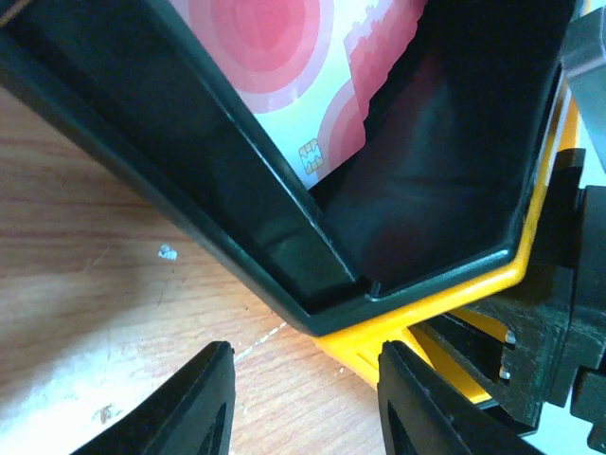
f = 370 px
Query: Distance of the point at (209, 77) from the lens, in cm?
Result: 6.0
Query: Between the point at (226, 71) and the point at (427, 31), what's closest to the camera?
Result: point at (226, 71)
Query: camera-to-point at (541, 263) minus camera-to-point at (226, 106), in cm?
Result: 6.1
